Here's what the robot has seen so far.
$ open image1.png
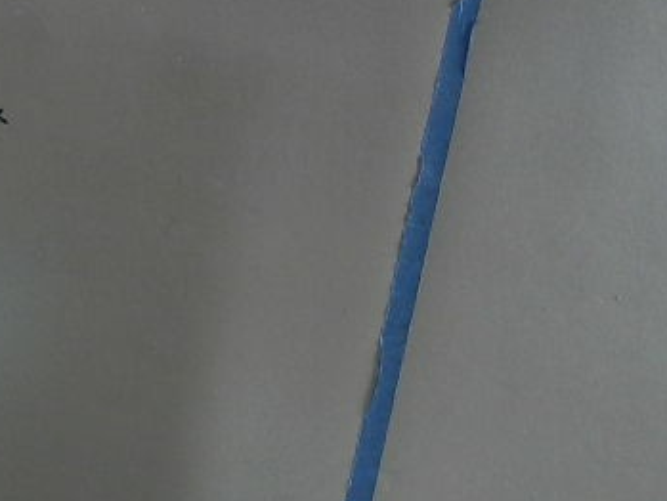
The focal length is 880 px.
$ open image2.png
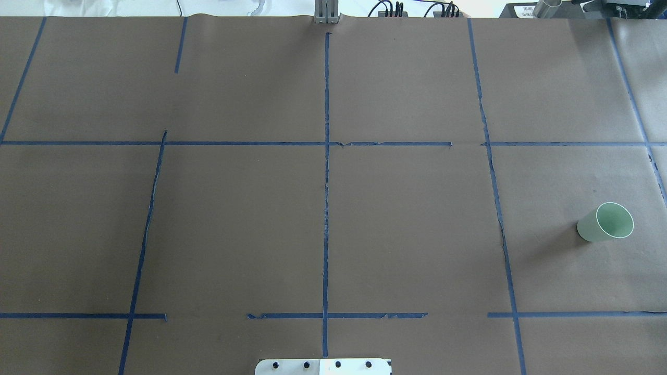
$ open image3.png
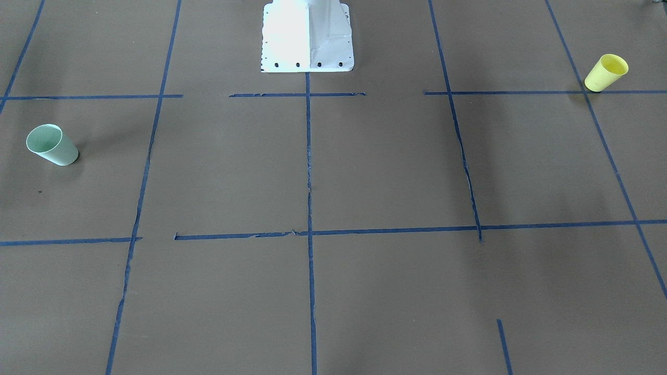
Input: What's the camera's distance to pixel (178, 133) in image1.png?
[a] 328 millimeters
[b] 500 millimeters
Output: [a] 328 millimeters
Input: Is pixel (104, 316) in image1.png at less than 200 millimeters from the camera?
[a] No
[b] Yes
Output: [a] No
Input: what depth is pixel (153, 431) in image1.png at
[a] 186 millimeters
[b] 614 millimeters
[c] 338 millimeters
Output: [c] 338 millimeters
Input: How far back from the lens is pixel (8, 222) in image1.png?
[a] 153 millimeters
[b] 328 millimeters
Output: [b] 328 millimeters
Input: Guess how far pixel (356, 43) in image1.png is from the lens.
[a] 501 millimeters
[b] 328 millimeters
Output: [b] 328 millimeters
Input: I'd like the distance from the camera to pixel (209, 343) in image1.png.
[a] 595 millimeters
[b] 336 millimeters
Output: [b] 336 millimeters
